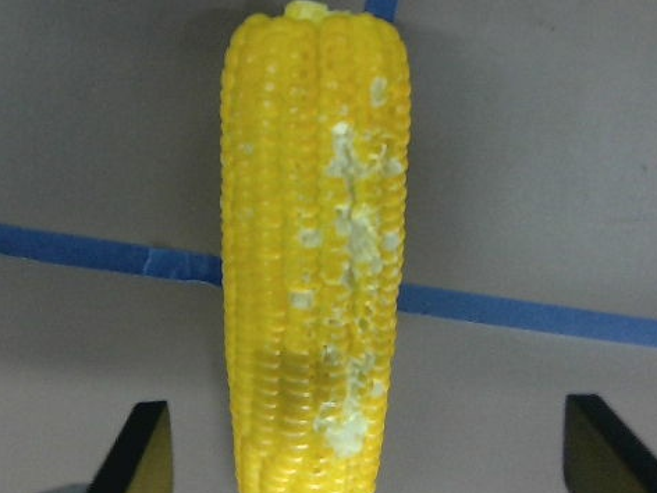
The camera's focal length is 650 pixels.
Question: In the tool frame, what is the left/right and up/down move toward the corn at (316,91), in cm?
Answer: Left 1.2 cm; up 7.9 cm.

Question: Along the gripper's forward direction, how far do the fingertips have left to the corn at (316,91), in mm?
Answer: 12 mm.

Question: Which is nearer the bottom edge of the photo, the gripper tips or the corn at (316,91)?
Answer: The gripper tips.

